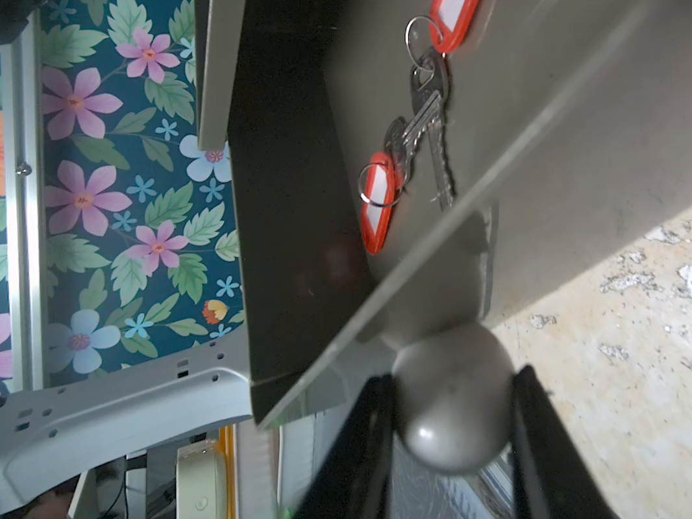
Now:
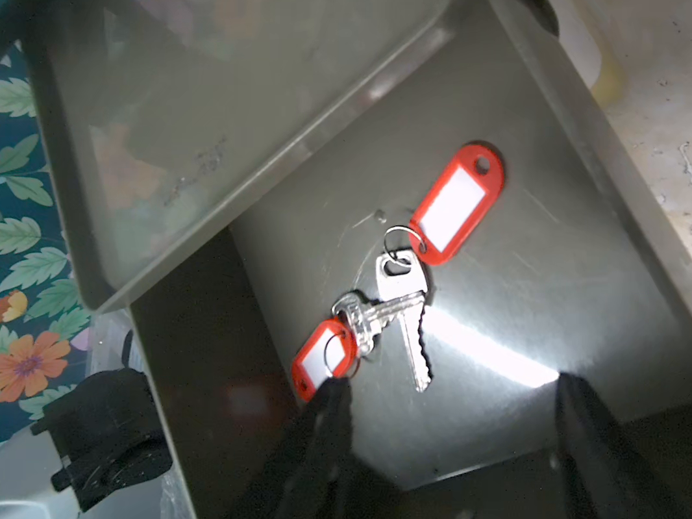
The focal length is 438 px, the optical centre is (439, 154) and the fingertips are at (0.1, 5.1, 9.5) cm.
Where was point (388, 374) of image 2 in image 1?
[420, 200]
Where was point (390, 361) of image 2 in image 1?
[421, 185]
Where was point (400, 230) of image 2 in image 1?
[420, 20]
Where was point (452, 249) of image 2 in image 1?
[463, 24]
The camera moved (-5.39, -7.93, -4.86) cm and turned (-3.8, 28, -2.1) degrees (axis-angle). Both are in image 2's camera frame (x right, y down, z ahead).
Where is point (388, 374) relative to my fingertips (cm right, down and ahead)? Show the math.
In image 1: (420, 200)
Lens distortion: small
Corrected for the turn = (420, 200) rotated by (3.8, -28, 2.1) degrees = (180, 170)
Disparity in x = 180 - 388 = -208 px
Pixels from centre = 180 - 439 = -259 px
Depth = (focal length * move right - pixels from centre * move ahead) / disparity = (438 * (-5.39) - (-259) * (-4.86)) / (-208) = (-2360.82 - 1258.74) / (-208) = -3619.56 / (-208) = 17.4 cm
Right of the camera ≈ -2.0 cm
Down from the camera ≈ 8.2 cm
From the fingertips = (right, down, depth) - fingertips = (-2.0, 8.2, 17.4) - (0.1, 5.1, 9.5) = (-2.1, 3.1, 7.9) cm
If I closed now, would that point be between the fingertips? no
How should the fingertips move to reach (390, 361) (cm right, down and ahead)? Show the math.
In image 1: (421, 185)
Lens distortion: small
Corrected for the turn = (421, 185) rotated by (3.8, -28, 2.1) degrees = (182, 153)
Disparity in x = 182 - 390 = -208 px
Pixels from centre = 182 - 439 = -257 px
Depth = (focal length * move right - pixels from centre * move ahead) / disparity = (438 * (-5.39) - (-257) * (-4.86)) / (-208) = (-2360.82 - 1249.02) / (-208) = -3609.84 / (-208) = 17.4 cm
Right of the camera ≈ -1.9 cm
Down from the camera ≈ 7.7 cm
From the fingertips = (right, down, depth) - fingertips = (-1.9, 7.7, 17.4) - (0.1, 5.1, 9.5) = (-2.0, 2.6, 7.9) cm
If I closed now, would that point be between the fingertips? no
